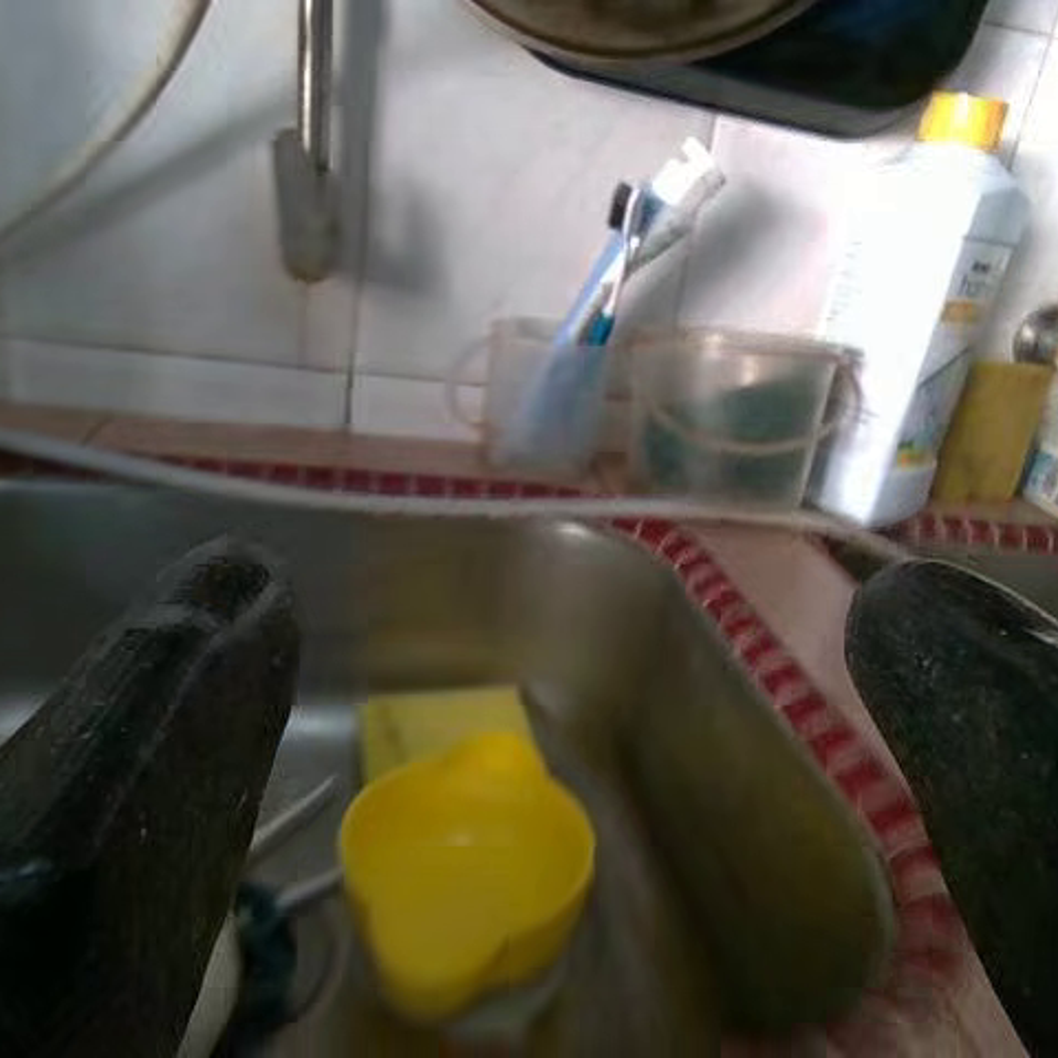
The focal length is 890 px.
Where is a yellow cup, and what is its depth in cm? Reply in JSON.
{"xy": [468, 880], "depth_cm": 36.4}
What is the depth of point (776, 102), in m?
0.48
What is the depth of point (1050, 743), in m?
0.07
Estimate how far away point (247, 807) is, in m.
0.09
